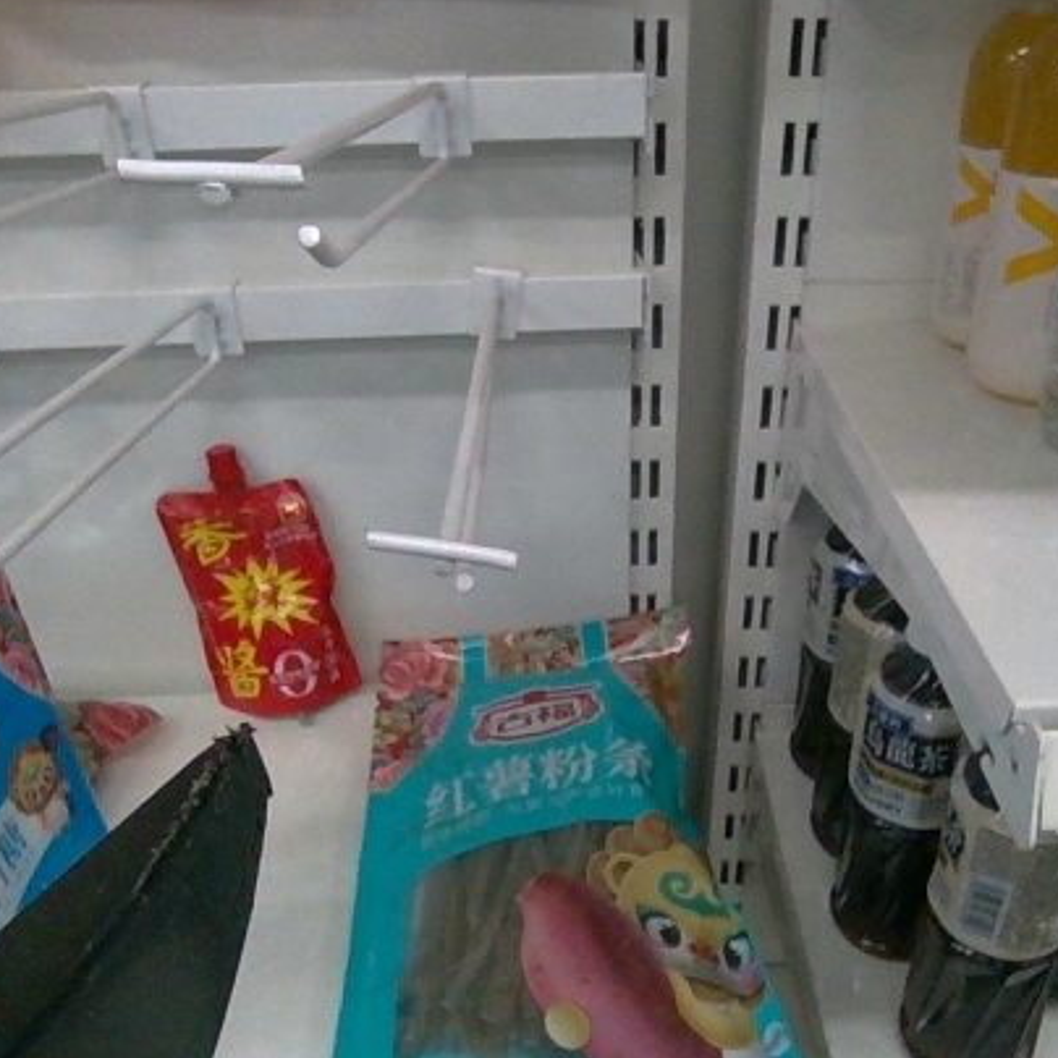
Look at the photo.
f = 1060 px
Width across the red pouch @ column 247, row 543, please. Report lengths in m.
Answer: About 0.085 m, judging by the image.
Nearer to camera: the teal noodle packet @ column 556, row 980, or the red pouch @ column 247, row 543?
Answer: Closer: the teal noodle packet
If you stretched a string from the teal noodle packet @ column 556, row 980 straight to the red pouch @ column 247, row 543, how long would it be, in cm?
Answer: It's about 32.1 cm.
